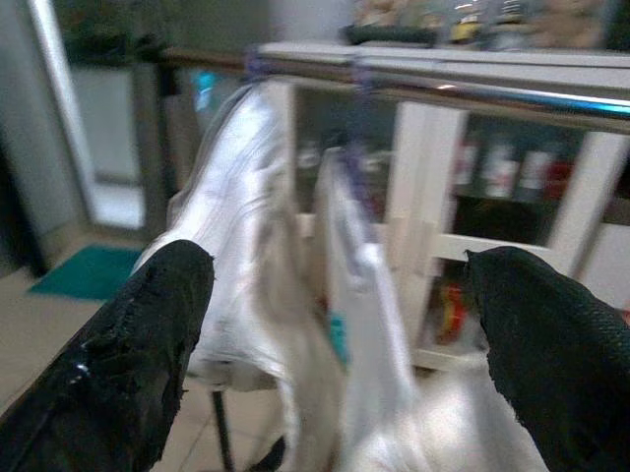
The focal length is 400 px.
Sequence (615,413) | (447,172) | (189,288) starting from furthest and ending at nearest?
(447,172)
(189,288)
(615,413)

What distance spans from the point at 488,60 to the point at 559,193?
32.0 centimetres

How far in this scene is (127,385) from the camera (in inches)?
2.44

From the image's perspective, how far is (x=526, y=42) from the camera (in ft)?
3.018

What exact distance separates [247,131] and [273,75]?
0.165ft

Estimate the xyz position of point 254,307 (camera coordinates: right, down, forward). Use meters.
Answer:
(-0.042, 0.055, 0.289)

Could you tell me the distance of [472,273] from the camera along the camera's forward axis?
10.0 cm

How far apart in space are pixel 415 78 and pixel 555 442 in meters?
0.225

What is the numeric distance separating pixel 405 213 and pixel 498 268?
2.807 feet

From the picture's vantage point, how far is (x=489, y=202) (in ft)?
2.969

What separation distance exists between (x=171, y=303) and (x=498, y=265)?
0.071 m

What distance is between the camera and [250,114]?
337 mm

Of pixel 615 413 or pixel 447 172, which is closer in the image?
pixel 615 413

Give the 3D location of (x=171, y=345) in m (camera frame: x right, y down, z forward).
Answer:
(-0.026, 0.021, 0.072)

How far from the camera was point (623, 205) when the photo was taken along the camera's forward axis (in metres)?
0.828

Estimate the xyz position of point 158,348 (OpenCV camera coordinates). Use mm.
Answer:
(-27, 20, 69)

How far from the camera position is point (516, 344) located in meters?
0.080

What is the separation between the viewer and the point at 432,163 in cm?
85.8

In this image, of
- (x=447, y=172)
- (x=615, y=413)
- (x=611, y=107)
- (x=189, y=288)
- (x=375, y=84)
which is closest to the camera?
(x=615, y=413)

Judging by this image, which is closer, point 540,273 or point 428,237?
point 540,273

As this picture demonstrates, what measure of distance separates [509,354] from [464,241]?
89.1 centimetres

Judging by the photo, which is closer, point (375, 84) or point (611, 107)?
point (611, 107)

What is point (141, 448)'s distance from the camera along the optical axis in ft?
0.211
